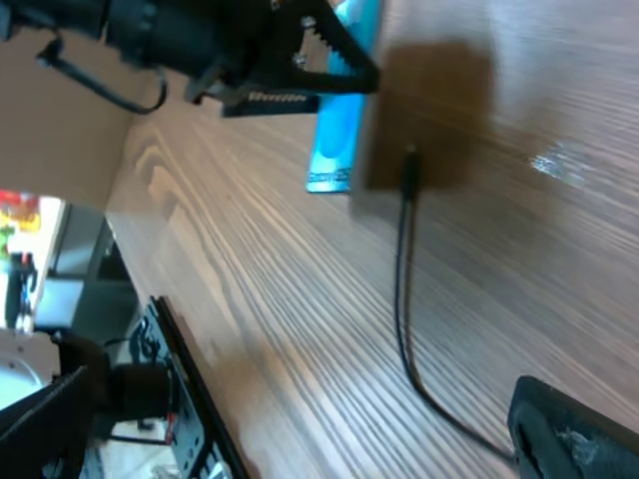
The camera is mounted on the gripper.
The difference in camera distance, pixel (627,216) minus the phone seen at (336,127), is -95 mm.
